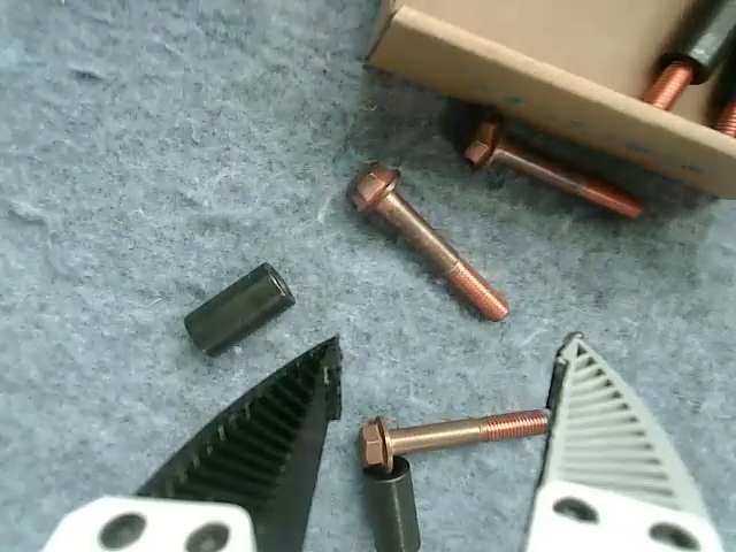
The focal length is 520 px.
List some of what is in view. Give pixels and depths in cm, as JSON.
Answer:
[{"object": "box wall", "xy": [552, 82], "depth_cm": 13.4}, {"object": "copper bolt", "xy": [455, 434], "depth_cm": 19.5}]

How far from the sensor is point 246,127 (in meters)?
0.177

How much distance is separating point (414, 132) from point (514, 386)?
0.342ft

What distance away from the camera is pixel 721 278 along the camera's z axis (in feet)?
0.674

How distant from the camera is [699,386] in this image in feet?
0.694

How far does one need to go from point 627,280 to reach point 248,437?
0.535ft

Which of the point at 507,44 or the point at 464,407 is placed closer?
the point at 507,44

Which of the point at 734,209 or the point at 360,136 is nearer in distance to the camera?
the point at 360,136

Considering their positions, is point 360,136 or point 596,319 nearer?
point 360,136

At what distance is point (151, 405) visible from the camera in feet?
0.617

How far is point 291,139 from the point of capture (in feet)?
0.587

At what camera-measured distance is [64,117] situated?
0.170m

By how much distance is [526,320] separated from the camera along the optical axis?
0.653 feet

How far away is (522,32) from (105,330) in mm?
178

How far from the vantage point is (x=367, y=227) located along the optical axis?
18.6 centimetres

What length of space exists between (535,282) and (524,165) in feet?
0.147

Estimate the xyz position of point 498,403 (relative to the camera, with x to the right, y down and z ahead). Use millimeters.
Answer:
(51, 50, 203)

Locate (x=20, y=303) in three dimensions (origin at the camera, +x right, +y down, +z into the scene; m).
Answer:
(-0.118, 0.009, 0.177)
